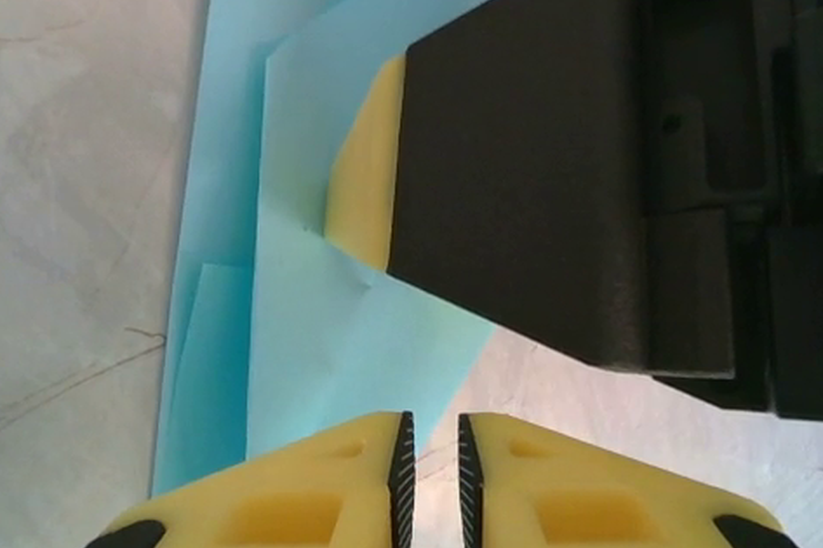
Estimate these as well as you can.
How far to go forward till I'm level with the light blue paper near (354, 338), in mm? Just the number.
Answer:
48
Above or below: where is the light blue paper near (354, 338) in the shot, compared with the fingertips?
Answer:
Above.
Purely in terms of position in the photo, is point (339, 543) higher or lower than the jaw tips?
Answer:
Lower.
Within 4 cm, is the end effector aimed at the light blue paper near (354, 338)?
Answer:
Yep.
